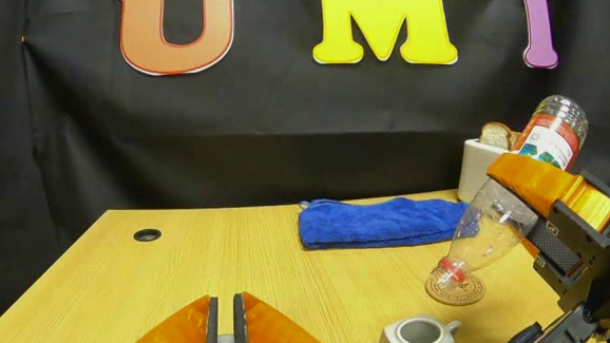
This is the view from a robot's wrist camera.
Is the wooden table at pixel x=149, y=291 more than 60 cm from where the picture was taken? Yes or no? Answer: No
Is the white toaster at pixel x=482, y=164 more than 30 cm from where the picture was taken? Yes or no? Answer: Yes
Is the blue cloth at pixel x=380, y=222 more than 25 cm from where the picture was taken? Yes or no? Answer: Yes
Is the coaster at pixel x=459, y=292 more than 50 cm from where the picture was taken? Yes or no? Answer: No
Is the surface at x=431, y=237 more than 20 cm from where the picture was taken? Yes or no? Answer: Yes
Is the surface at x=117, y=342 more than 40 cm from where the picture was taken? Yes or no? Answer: No
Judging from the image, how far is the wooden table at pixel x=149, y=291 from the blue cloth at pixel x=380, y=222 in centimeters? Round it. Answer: 40
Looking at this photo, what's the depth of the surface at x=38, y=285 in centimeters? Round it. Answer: 33
